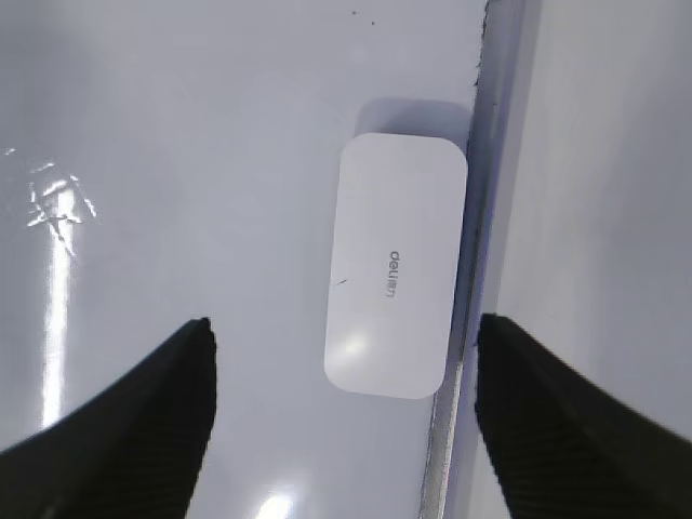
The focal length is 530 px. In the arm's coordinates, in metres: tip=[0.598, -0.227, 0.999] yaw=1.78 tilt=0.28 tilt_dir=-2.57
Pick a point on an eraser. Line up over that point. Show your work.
Eraser: pixel (394, 277)
Spot straight below the gripper: (365, 244)
Offset right in the image ≈ 0.014 m
Offset up in the image ≈ -0.016 m
Image right, in the arm's axes = (cos(yaw), sin(yaw)) = (cos(1.78), sin(1.78)) = (-0.208, 0.978)
Image up, in the arm's axes = (-sin(yaw), cos(yaw)) = (-0.978, -0.208)
Move = offset right × image right + offset up × image up = 0.014 × (-0.208, 0.978) + (-0.016) × (-0.978, -0.208) = (0.013, 0.017) m
Target = tip + move = (0.598, -0.227) + (0.013, 0.017) = (0.611, -0.210) m
Distance to move = √(0.013² + 0.017²) = 0.021 m
Already lined up (within 0.02 m)? 0.021 ≥ 0.02, so no
